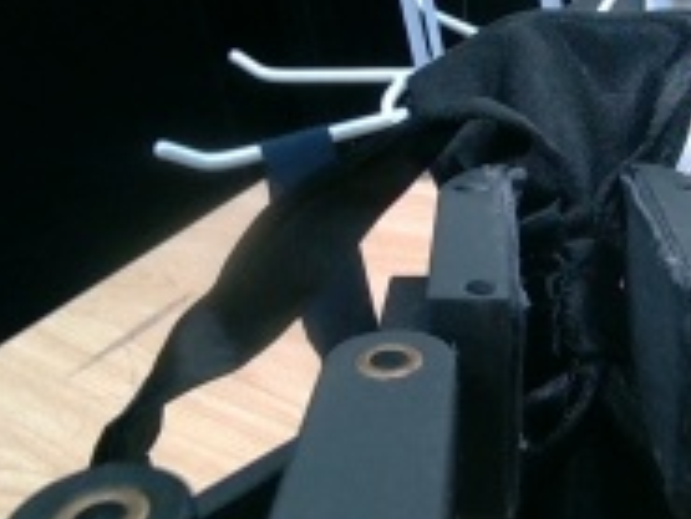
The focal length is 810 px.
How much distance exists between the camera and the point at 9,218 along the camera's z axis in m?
1.269

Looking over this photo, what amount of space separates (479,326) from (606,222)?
0.033 m

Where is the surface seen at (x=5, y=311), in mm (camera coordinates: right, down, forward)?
(-478, 71, 1299)

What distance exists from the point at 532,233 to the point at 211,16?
1.407 meters

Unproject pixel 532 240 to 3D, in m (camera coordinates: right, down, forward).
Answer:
(0.023, -0.002, 0.099)

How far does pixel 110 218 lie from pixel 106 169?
80 millimetres

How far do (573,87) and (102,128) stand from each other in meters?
1.305

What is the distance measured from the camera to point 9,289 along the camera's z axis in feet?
4.255

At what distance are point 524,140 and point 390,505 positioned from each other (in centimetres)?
6.6

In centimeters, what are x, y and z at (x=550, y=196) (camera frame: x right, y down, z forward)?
(2.7, -0.8, 10.3)

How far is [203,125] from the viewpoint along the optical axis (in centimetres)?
147.0

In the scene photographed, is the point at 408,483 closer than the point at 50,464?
Yes

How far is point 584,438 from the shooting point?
0.289 ft

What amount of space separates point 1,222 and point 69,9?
0.321 m

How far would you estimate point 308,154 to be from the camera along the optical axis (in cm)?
19.8

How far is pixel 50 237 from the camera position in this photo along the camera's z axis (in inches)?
51.93

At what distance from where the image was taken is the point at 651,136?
10.7 cm

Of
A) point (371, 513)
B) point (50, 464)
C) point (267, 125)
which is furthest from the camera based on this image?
point (267, 125)

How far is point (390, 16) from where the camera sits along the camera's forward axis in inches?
56.23

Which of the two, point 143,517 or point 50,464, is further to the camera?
point 50,464

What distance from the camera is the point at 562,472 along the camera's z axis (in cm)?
8.7

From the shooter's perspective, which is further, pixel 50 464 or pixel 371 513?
pixel 50 464

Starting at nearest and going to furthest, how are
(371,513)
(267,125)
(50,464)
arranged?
(371,513) → (50,464) → (267,125)
